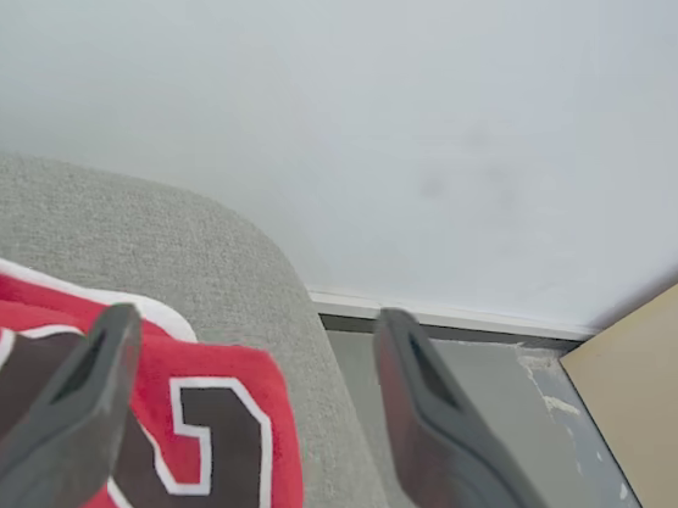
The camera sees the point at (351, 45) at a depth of 45 centimetres.
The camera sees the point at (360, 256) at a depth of 68 centimetres.
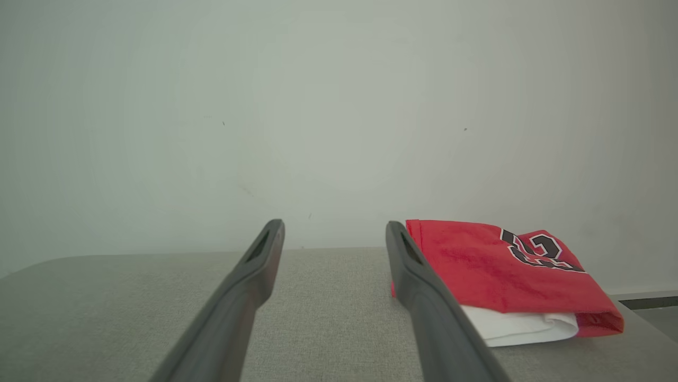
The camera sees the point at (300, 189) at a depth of 64 centimetres.
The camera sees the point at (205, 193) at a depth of 66 centimetres.
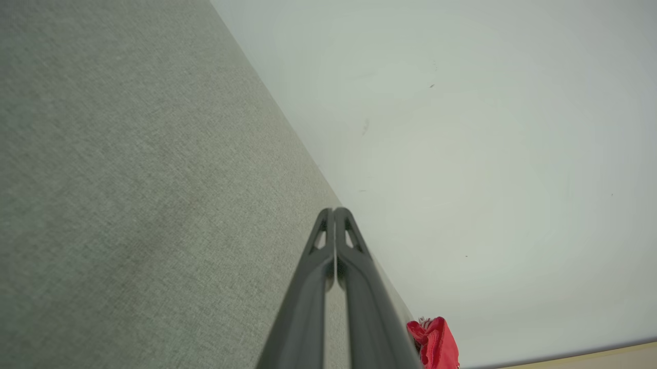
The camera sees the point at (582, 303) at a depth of 86 centimetres.
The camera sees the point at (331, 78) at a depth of 52 centimetres.
